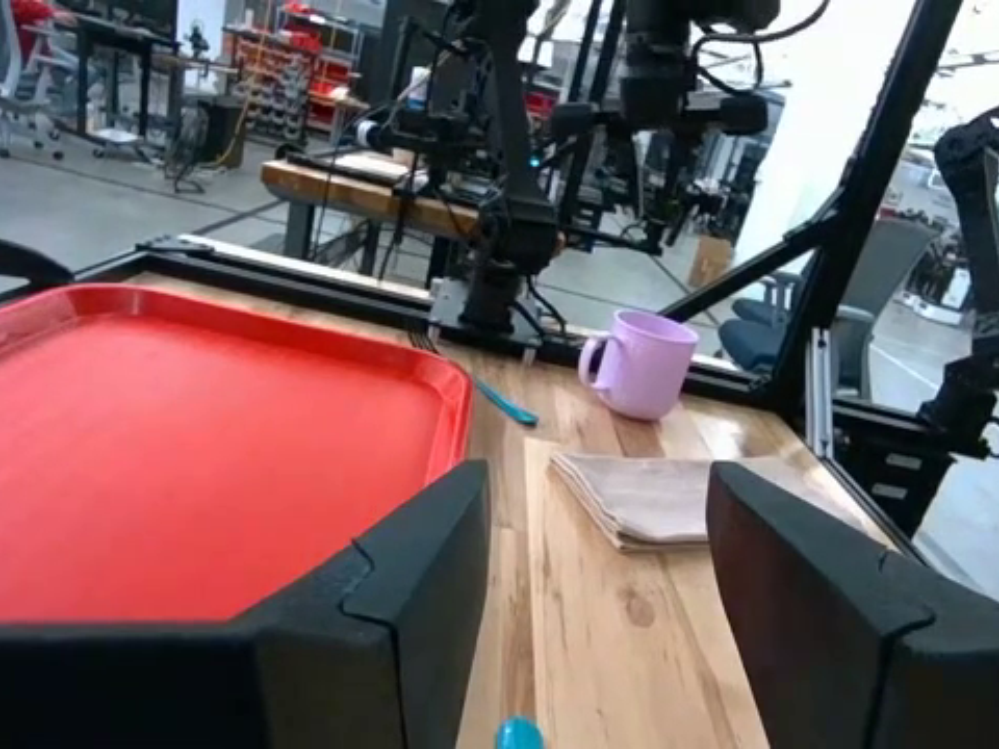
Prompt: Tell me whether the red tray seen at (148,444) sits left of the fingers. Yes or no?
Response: Yes

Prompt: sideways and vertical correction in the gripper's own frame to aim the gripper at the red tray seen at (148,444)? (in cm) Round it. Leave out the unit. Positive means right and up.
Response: [-26, -12]

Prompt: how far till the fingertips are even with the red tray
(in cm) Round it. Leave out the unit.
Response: 28

